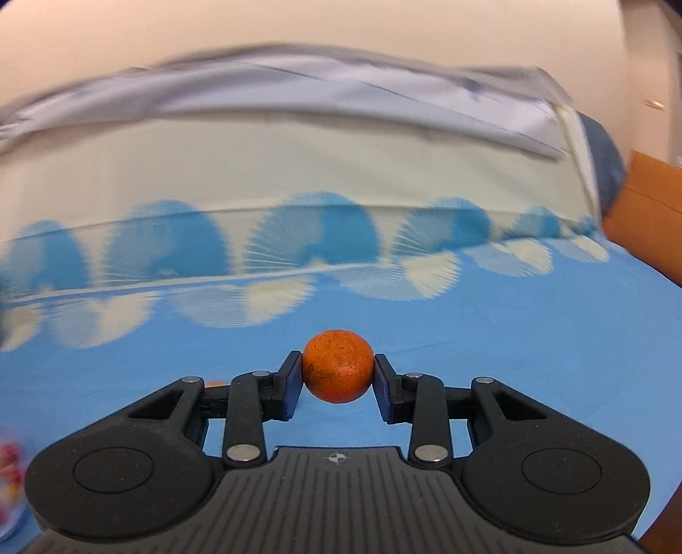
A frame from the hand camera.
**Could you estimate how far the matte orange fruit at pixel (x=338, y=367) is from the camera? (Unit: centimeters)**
About 11.9 cm from the camera.

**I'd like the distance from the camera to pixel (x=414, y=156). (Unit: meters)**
The camera is 0.613 m from pixel (x=414, y=156).

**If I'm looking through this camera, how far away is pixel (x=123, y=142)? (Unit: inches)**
Around 17.9 in.

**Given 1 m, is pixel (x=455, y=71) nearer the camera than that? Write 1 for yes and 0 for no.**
1

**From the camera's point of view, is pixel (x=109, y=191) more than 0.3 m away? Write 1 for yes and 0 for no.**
1

